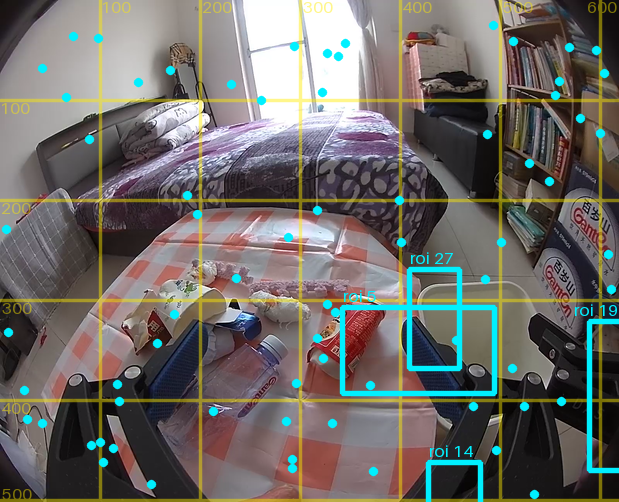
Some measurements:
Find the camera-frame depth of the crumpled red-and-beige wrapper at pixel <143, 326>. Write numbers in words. ten inches
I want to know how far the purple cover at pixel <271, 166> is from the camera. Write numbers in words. twenty-three inches
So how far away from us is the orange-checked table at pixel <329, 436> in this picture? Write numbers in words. seven inches
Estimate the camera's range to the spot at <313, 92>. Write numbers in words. eighty-three inches
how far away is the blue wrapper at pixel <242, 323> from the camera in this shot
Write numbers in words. eleven inches
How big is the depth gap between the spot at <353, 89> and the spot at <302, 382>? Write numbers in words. seventy inches
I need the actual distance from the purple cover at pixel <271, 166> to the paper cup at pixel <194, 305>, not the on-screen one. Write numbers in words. eighteen inches
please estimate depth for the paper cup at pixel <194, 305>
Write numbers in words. ten inches
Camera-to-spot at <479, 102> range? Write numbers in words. forty-four inches
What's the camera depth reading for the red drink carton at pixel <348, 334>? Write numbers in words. ten inches
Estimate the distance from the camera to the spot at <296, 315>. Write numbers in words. twelve inches
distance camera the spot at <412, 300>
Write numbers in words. twelve inches
